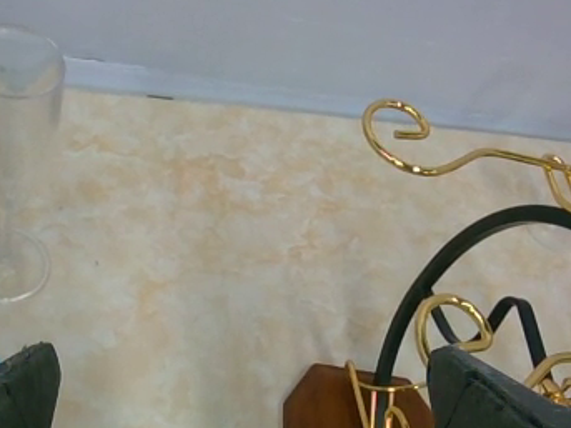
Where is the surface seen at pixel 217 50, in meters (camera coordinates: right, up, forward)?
(-0.068, 0.159, 0.657)

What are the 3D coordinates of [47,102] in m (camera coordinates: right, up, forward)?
(-0.124, 0.058, 0.336)

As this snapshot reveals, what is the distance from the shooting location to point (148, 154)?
1.971 feet

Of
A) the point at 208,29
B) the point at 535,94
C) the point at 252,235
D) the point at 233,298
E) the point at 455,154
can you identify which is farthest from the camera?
the point at 535,94

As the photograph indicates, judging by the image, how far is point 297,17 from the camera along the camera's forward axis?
646mm

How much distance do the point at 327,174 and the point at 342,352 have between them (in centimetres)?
19.6

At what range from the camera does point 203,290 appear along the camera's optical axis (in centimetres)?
54.0

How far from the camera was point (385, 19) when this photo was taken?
0.67m

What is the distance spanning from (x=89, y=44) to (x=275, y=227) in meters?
0.25

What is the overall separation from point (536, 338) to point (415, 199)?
0.34 meters

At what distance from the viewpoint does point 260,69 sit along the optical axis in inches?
27.16

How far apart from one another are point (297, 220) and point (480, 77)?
0.31 meters

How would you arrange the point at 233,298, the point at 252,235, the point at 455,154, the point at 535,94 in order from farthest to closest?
the point at 535,94
the point at 455,154
the point at 252,235
the point at 233,298

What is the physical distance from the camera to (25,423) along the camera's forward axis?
122mm

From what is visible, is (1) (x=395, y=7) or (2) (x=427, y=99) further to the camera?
(2) (x=427, y=99)

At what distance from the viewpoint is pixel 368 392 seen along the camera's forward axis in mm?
517

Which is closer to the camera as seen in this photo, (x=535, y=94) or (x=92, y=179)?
(x=92, y=179)

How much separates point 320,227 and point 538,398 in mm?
520

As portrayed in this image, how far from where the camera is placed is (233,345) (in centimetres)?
52.1

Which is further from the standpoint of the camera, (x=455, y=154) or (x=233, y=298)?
(x=455, y=154)

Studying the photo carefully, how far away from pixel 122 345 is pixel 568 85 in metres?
0.63

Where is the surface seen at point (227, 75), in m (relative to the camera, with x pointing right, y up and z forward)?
(-0.061, 0.141, 0.685)

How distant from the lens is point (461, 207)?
28.36 inches
